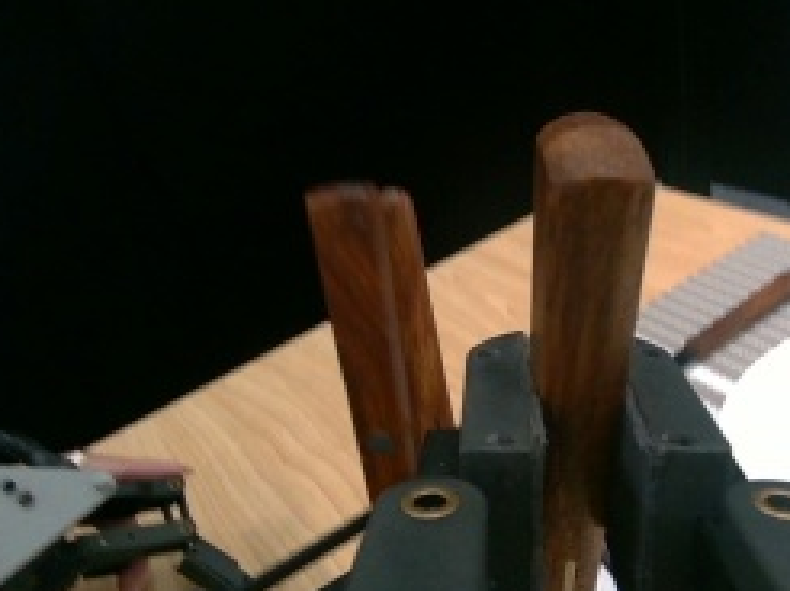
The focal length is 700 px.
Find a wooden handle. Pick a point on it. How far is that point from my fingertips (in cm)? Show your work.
Where the fingertips would meet: at (558, 393), depth ≈ 11.2 cm
Wooden handle: at (364, 229), depth ≈ 15.7 cm
Ahead = object depth − fingertip depth = 15.7 − 11.2 = 4.5 cm
Right of the fingertips ≈ -4.0 cm
Down from the fingertips ≈ -3.4 cm
Straight-line distance = √(ahead² + right² + down²) = √(4.5² + (-4.0)² + (-3.4)²) = 6.9 cm
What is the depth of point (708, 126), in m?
1.549
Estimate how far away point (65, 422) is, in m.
1.008
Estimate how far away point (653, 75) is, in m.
1.516
